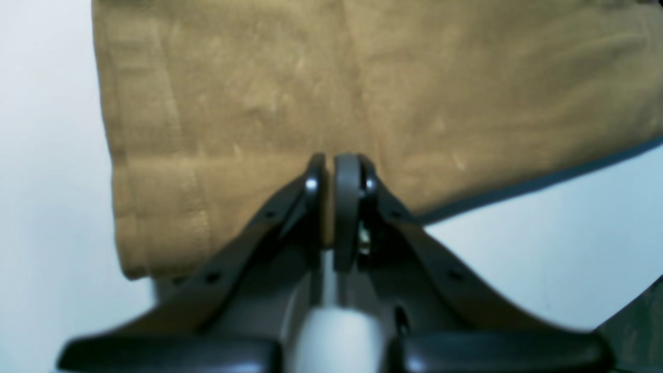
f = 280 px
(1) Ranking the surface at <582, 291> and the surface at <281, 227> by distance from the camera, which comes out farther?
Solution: The surface at <582, 291>
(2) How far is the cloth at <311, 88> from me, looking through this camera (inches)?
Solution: 5.2 inches
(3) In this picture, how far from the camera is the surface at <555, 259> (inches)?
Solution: 5.8 inches
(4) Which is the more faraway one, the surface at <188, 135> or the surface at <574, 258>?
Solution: The surface at <574, 258>
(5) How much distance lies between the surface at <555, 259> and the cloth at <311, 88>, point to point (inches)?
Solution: 6.1 inches
